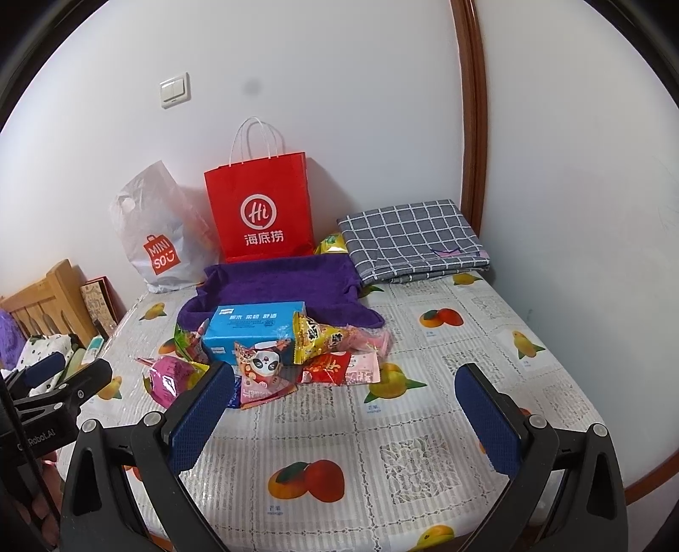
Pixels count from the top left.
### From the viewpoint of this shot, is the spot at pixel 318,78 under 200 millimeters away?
No.

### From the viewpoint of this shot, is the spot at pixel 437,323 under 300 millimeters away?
No.

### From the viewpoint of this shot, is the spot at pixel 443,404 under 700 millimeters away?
Yes.

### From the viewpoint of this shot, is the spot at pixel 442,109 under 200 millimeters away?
No.

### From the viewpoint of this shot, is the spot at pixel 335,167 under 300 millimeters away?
No.

